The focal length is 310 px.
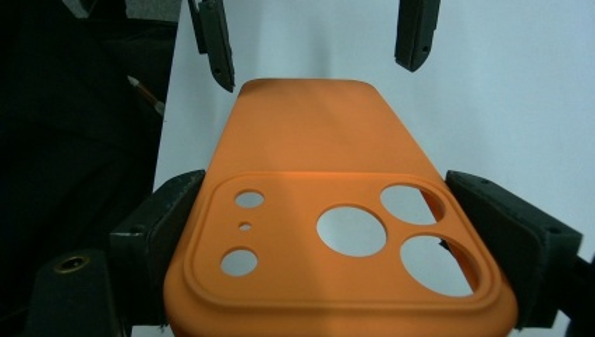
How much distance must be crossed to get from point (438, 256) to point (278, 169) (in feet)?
0.625

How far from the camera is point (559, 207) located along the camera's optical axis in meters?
0.254

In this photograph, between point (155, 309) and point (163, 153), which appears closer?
point (155, 309)

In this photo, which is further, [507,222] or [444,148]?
[444,148]

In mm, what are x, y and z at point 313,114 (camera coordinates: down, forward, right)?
(-23, 130, 7)

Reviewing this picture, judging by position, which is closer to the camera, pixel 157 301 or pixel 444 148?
pixel 157 301

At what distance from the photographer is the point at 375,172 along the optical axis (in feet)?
0.295

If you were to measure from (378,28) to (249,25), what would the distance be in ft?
0.395

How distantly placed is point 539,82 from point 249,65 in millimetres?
277

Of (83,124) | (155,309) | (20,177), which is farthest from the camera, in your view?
(83,124)

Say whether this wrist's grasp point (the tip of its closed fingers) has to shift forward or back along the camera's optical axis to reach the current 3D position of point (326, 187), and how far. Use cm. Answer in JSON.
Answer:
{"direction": "back", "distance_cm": 2.9}

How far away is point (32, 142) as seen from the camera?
0.697 feet

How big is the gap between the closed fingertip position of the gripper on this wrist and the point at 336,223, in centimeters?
12.1

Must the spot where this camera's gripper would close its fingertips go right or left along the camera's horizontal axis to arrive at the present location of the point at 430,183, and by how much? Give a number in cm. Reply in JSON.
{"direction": "right", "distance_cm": 2.9}

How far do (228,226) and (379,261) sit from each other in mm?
35

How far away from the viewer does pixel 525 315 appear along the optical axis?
0.209ft

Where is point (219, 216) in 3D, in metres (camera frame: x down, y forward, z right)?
(0.012, 0.074, -0.019)

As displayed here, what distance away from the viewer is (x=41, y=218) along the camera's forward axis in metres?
0.216

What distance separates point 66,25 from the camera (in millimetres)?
255

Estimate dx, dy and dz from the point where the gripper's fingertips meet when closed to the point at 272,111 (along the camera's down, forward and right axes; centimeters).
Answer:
(-3.1, 1.9, -1.9)

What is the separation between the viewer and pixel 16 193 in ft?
0.675

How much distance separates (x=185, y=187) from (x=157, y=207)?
1.0 centimetres

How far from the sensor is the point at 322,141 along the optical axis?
0.340 feet

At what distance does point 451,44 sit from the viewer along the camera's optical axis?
0.292 metres

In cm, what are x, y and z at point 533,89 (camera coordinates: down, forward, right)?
(-7.5, 28.9, 22.6)

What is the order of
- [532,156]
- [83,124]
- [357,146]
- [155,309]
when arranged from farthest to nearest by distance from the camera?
[532,156], [83,124], [357,146], [155,309]

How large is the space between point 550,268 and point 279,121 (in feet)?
0.301
